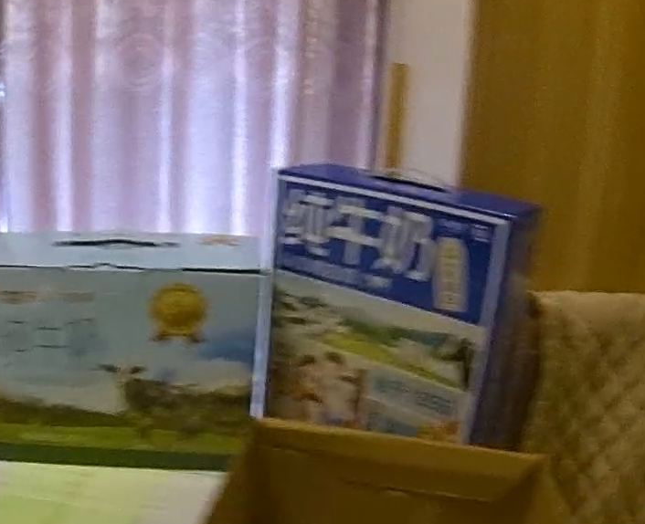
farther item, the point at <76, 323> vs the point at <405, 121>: The point at <405, 121>
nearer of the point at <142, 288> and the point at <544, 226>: The point at <142, 288>
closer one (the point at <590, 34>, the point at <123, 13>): The point at <590, 34>
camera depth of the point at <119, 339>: 0.581 meters
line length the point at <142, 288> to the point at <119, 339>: 0.053 meters
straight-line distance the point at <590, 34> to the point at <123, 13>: 1.099 meters
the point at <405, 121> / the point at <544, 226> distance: 0.358 meters
